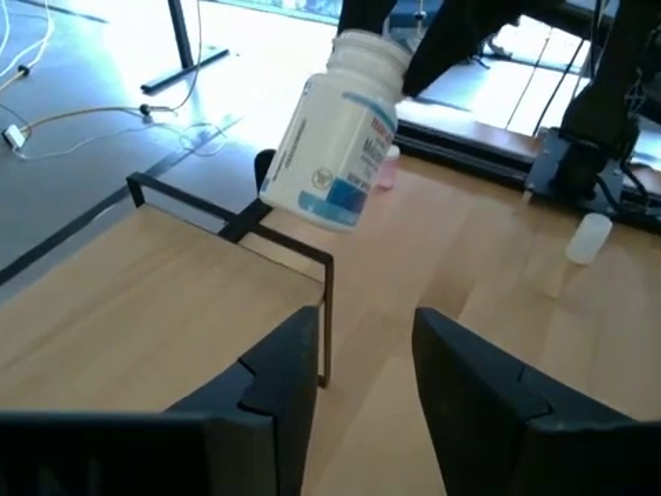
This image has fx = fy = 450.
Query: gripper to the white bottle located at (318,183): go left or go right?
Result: Left.
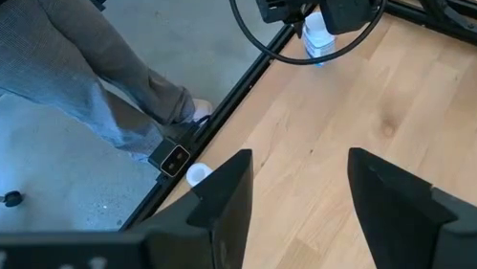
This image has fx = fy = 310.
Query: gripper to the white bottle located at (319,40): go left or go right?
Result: Right.
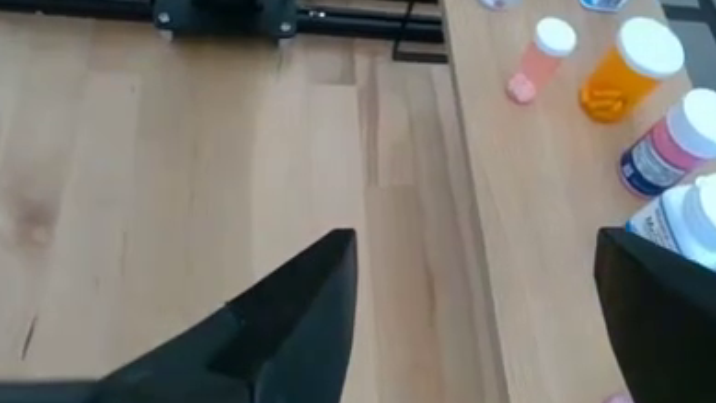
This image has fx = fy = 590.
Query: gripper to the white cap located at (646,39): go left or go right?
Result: Right.
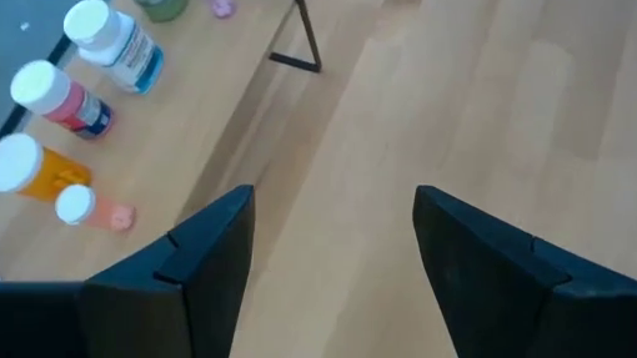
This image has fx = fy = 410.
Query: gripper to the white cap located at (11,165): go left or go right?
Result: Left.
